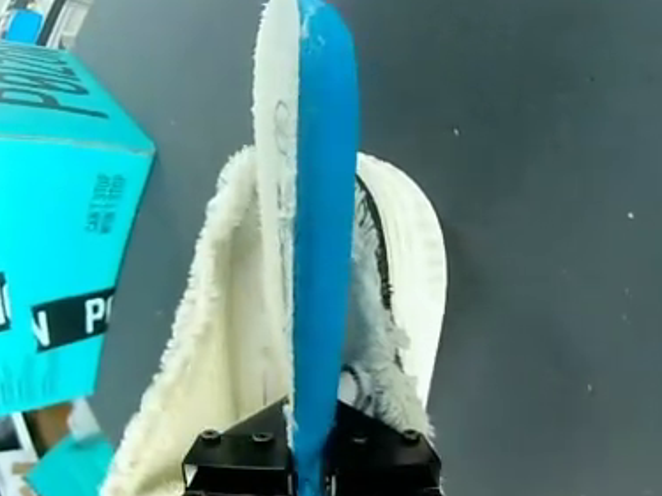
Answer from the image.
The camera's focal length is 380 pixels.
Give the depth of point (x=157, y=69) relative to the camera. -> 245 millimeters
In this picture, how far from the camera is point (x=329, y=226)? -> 70 millimeters
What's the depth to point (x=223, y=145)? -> 202 millimeters
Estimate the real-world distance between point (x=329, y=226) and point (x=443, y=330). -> 88 millimeters
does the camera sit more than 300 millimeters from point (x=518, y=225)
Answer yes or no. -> no
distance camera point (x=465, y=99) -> 131 millimeters
